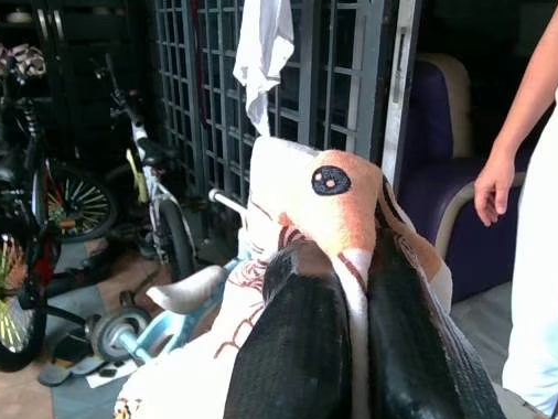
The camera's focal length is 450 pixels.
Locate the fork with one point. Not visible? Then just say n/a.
n/a
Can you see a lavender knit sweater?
no
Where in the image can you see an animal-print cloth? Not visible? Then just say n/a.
317,202
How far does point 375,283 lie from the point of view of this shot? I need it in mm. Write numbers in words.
sixty-eight millimetres
